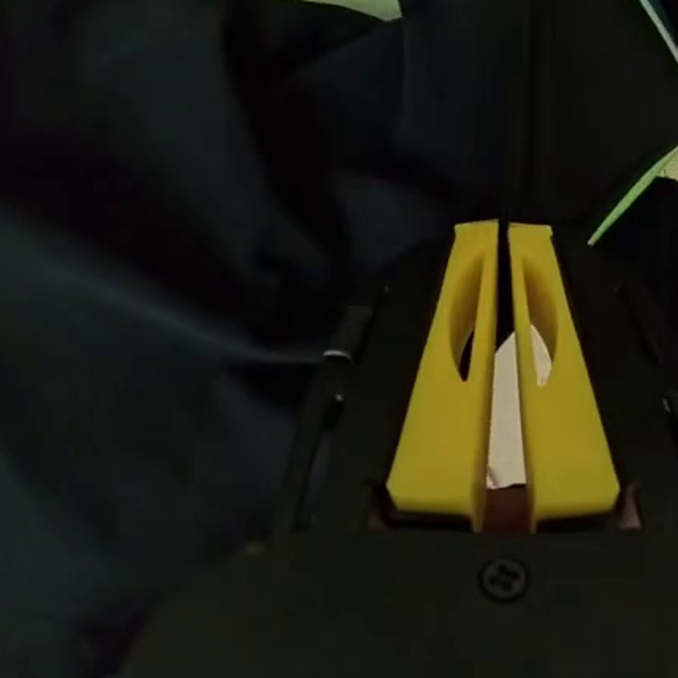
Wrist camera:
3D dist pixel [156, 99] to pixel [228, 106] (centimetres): 4.0
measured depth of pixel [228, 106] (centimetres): 21.7
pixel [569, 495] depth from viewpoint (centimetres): 6.1
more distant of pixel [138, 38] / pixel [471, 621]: pixel [138, 38]
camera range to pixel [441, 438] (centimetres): 7.4
